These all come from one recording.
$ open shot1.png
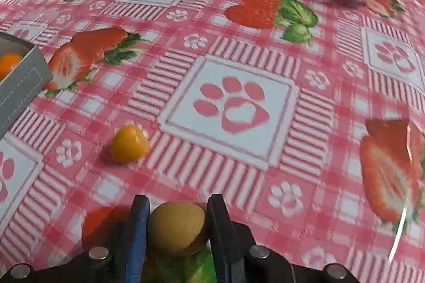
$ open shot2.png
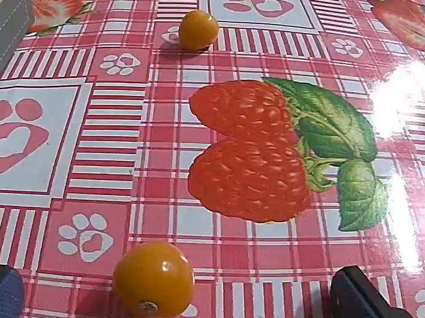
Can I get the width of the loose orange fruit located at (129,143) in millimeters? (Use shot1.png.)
23 mm.

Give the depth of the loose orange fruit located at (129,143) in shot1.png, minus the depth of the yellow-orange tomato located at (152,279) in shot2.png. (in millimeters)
43 mm.

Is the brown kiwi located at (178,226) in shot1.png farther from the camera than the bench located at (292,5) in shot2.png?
No.

